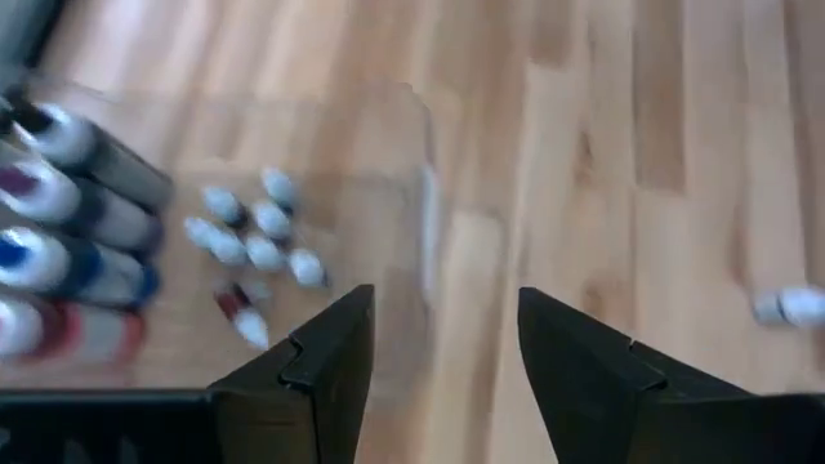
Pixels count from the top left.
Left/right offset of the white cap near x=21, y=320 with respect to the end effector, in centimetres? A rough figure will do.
Left: 20 centimetres
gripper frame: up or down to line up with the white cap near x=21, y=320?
Down
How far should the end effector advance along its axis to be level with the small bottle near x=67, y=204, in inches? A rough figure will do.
Approx. 5 inches
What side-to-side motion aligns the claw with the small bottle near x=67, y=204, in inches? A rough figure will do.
Left: 8 inches
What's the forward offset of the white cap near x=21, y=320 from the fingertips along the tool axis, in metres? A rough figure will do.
Approx. 0.08 metres
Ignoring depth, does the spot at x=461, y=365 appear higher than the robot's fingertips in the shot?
No
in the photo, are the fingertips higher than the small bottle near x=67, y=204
No
